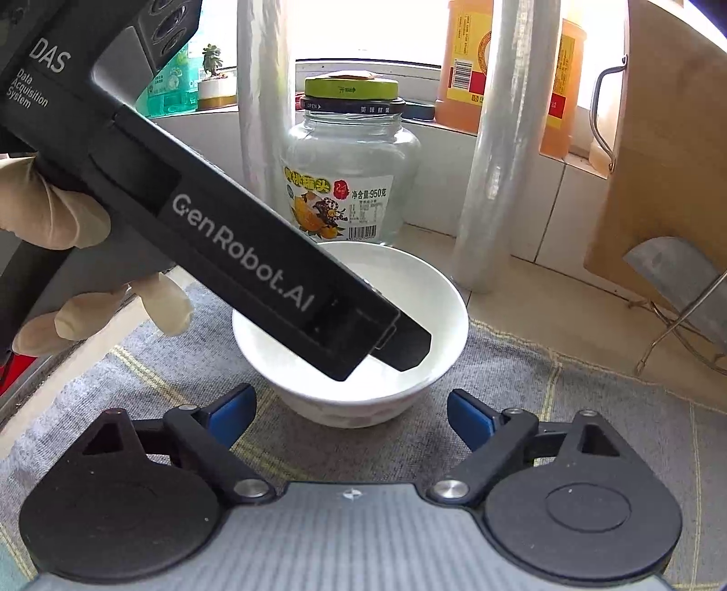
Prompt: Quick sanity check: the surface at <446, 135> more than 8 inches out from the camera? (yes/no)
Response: yes

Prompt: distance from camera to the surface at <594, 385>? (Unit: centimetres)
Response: roughly 18.6 centimetres

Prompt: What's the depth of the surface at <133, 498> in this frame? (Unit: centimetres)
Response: roughly 4.6 centimetres

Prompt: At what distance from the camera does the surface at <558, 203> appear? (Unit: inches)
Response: roughly 10.1 inches

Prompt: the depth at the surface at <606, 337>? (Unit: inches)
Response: roughly 8.8 inches

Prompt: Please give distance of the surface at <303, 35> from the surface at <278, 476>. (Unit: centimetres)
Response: roughly 55.2 centimetres

